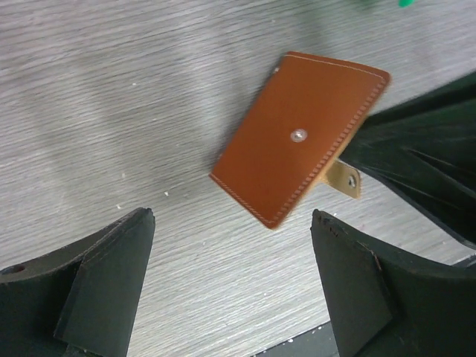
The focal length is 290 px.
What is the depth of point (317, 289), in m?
0.269
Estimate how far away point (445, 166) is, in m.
0.129
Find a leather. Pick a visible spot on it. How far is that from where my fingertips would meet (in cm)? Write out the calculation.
Where the fingertips would meet: pixel (232, 216), depth ≈ 14.9 cm
Leather: pixel (323, 96), depth ≈ 16.9 cm
Forward = object depth − fingertip depth = 16.9 − 14.9 = 2.0 cm
Right of the fingertips ≈ 5.2 cm
Down from the fingertips ≈ -6.7 cm
Total distance = √(forward² + right² + down²) = √(2.0² + 5.2² + (-6.7)²) = 8.7 cm
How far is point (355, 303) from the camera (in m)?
0.094
